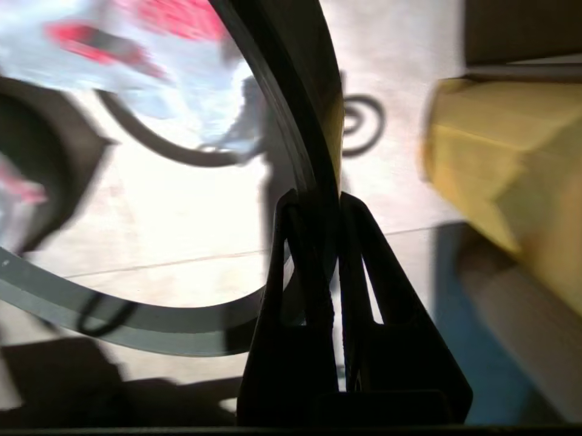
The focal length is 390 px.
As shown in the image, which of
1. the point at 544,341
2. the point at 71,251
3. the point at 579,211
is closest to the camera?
the point at 579,211

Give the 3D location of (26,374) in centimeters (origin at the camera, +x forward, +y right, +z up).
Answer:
(70.2, -47.9, -28.4)

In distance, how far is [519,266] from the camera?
1.813 feet

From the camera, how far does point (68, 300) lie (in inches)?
8.53

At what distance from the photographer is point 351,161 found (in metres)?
0.602

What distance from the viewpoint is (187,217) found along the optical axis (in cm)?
63.4

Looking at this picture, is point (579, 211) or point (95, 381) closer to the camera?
point (579, 211)

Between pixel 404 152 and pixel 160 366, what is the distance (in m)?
0.573

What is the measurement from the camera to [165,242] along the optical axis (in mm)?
646

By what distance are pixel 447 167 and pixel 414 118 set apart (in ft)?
0.300

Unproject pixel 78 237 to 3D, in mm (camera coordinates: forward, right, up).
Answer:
(630, -344, -31)

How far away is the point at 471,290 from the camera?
62.9cm

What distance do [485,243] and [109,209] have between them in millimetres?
616

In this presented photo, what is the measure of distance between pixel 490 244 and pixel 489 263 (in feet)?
0.150

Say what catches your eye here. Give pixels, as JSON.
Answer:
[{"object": "hoop", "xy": [26, 290]}]

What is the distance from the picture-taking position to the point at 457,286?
27.54 inches

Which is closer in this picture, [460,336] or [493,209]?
[493,209]

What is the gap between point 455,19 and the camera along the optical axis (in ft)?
1.747
